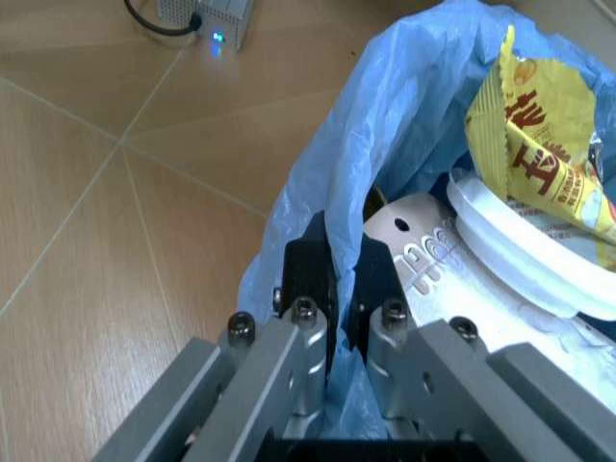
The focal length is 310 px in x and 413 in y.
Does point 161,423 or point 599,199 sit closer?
point 161,423

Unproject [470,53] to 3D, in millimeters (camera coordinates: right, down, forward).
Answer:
(69, -56, 129)

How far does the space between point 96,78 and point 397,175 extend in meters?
0.434

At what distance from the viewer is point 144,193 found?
14.64 inches

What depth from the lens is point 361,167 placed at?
95 mm

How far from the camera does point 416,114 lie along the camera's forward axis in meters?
0.145

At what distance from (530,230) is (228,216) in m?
0.325

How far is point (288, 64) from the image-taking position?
53.8 cm

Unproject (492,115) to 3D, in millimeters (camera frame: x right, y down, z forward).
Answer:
(76, -36, 126)

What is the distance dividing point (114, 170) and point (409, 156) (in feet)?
1.160

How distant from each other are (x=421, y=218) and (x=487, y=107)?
0.048 meters

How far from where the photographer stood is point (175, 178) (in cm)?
39.2

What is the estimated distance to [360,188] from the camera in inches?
3.81

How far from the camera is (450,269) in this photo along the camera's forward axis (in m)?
0.142

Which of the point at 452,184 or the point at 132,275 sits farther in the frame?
the point at 132,275

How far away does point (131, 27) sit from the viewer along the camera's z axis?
0.472m

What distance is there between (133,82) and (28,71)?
118 mm

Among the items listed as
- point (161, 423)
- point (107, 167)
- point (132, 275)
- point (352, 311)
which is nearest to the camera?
point (161, 423)

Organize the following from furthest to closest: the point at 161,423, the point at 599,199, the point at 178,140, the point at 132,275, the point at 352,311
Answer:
the point at 178,140
the point at 132,275
the point at 599,199
the point at 352,311
the point at 161,423

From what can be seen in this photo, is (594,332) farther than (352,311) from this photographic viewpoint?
Yes

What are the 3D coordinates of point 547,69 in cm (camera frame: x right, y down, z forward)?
(9.9, -5.0, 12.7)

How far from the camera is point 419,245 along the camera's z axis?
147 millimetres
